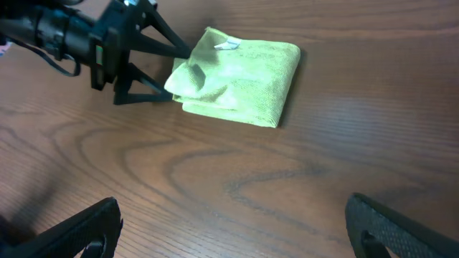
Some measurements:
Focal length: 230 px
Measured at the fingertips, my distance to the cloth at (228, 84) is 20 centimeters.
